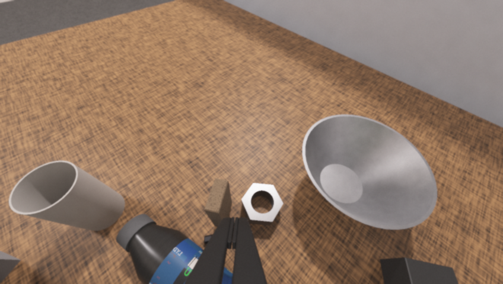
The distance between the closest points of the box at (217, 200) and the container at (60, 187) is 10.2 cm.
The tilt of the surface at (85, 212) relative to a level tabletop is 89 deg.
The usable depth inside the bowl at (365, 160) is 5.5 cm.
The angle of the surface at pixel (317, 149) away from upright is 32 deg.
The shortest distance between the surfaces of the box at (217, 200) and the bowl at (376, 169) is 7.3 cm.
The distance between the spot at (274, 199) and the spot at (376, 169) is 12.8 cm.
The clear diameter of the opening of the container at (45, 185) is 4.1 cm.
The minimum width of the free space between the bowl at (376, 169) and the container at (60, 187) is 19.1 cm.
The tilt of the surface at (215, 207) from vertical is 89 deg.
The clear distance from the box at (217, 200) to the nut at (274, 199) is 1.1 cm.
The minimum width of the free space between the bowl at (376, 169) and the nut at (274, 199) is 3.9 cm.
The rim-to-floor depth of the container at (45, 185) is 7.1 cm.
